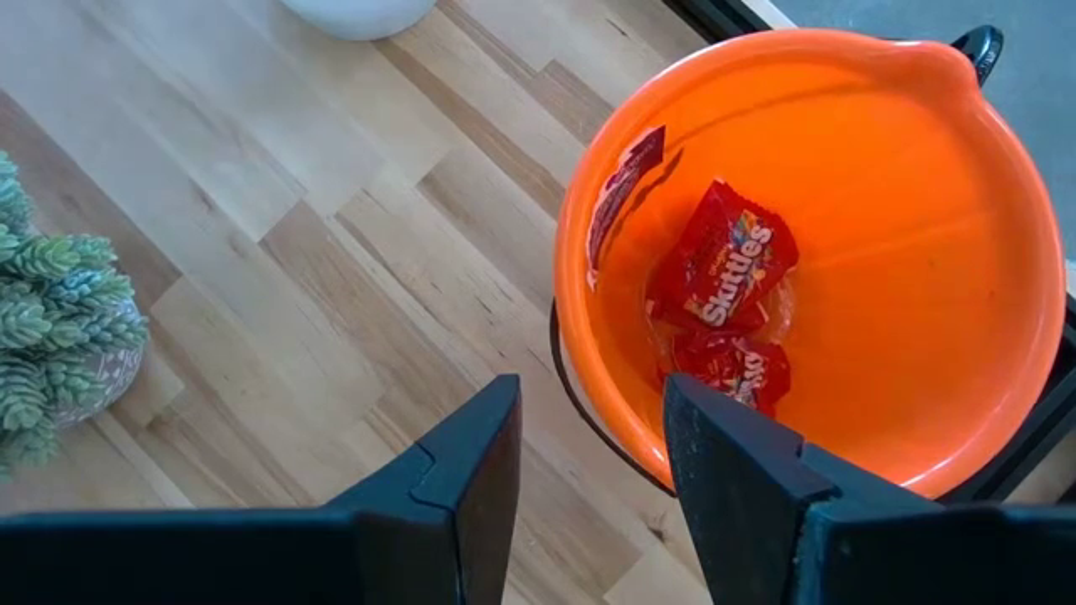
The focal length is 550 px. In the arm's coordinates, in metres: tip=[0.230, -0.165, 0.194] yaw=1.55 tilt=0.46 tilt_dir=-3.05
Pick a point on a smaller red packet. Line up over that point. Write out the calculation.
Smaller red packet: at (737, 363)
Spot straight below the gripper: (593, 379)
Error right in the picture ~ 0.076 m
Error up in the picture ~ 0.004 m
Picture right, in the arm's axes = (cos(yaw), sin(yaw)) = (cos(1.55), sin(1.55)) = (0.021, 1.000)
Picture up, in the arm's axes = (-sin(yaw), cos(yaw)) = (-1.000, 0.021)
Move = error right * picture right + error up * picture up = 0.076 * (0.021, 1.000) + 0.004 * (-1.000, 0.021) = (-0.002, 0.076) m
Goal = tip + move = (0.230, -0.165) + (-0.002, 0.076) = (0.228, -0.089) m
Length of the move = sqrt((-0.002)**2 + 0.076**2) = 0.076 m
Lined up already (within 0.02 m)? 0.076 >= 0.02, so no
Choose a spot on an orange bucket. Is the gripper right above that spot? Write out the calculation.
Orange bucket: at (843, 123)
Spot straight below the gripper: (593, 379)
Error right in the picture ~ 0.098 m
Error up in the picture ~ 0.098 m
Picture right, in the arm's axes = (cos(yaw), sin(yaw)) = (cos(1.55), sin(1.55)) = (0.021, 1.000)
Picture up, in the arm's axes = (-sin(yaw), cos(yaw)) = (-1.000, 0.021)
Move = error right * picture right + error up * picture up = 0.098 * (0.021, 1.000) + 0.098 * (-1.000, 0.021) = (-0.096, 0.100) m
Goal = tip + move = (0.230, -0.165) + (-0.096, 0.100) = (0.134, -0.065) m
Length of the move = sqrt((-0.096)**2 + 0.100**2) = 0.139 m
Lined up (within 0.02 m)? 0.139 >= 0.02, so no
